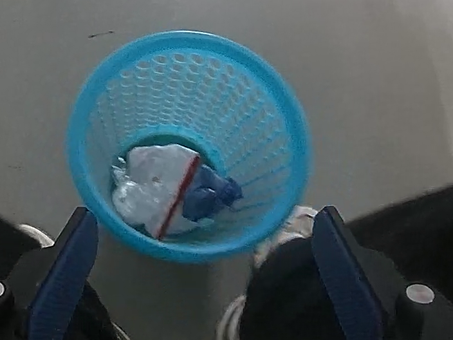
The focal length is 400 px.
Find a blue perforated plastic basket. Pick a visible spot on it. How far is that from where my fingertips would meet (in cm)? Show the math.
Where the fingertips would meet: pixel (203, 221), depth: about 13.1 cm
Blue perforated plastic basket: pixel (197, 91), depth: about 56.8 cm
Ahead = object depth - fingertip depth = 56.8 - 13.1 = 43.7 cm
Right of the fingertips: about -1.0 cm
Down from the fingertips: about -7.4 cm
Distance = sqrt(ahead^2 + right^2 + down^2) = sqrt(43.7^2 + (-1.0)^2 + (-7.4)^2) = 44.3 cm
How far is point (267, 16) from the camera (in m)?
0.840
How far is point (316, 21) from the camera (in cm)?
86.8
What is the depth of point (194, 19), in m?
0.795
